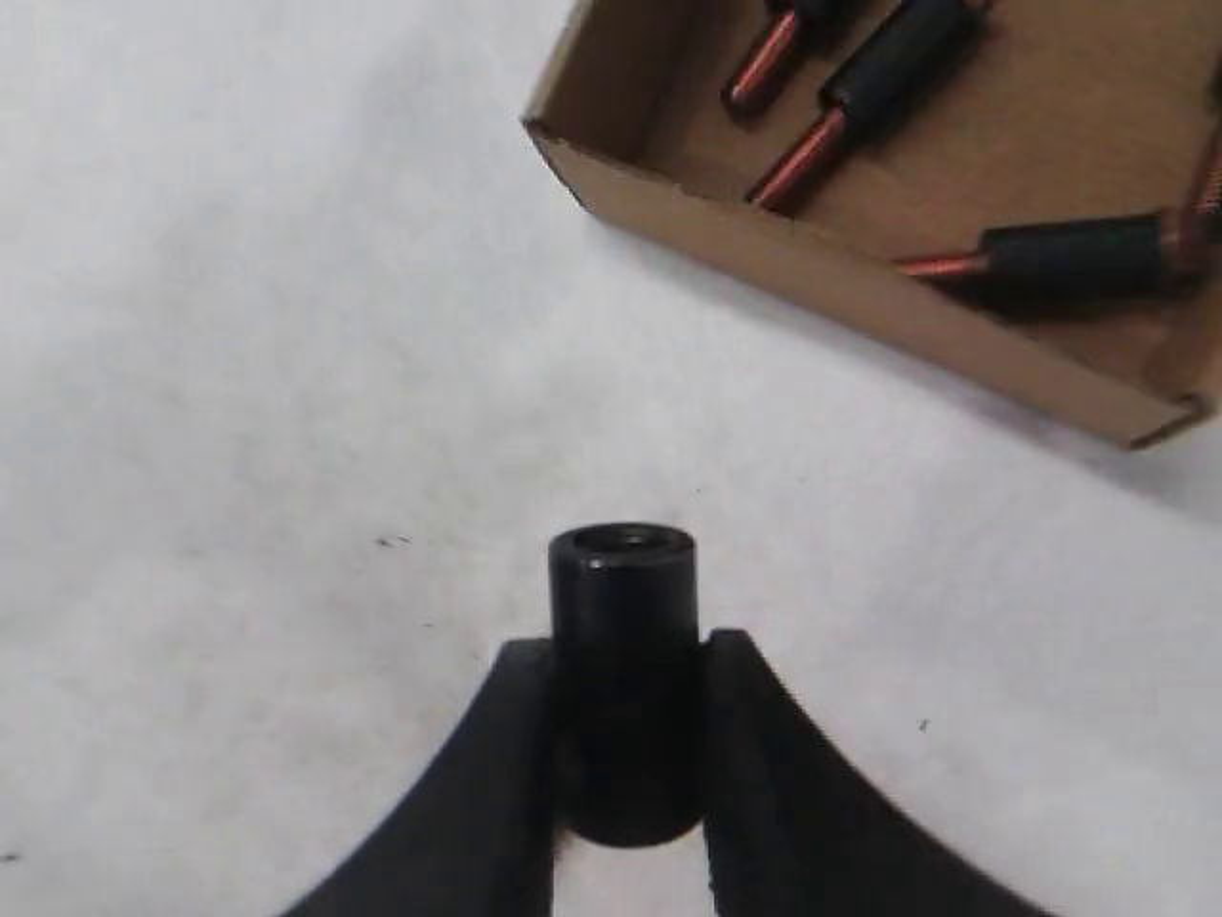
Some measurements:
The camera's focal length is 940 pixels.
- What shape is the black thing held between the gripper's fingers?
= A hollow-ended cylinder
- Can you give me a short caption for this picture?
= Gripper holding a black cylinder
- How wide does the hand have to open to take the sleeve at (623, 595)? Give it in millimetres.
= 15
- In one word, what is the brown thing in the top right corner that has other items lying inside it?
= Box
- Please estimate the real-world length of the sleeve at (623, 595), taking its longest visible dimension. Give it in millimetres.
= 36
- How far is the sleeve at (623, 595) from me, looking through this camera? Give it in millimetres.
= 101
